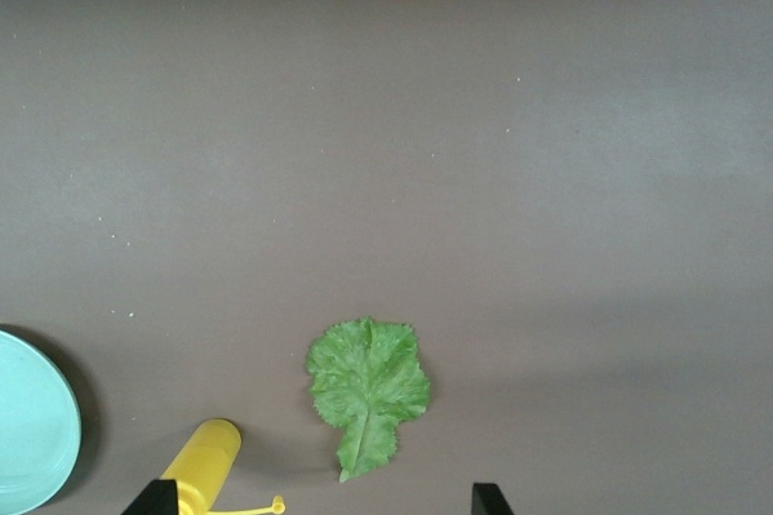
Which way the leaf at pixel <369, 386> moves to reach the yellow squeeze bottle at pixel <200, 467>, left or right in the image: left.
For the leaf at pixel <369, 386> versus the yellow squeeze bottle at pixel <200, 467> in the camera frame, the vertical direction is up.
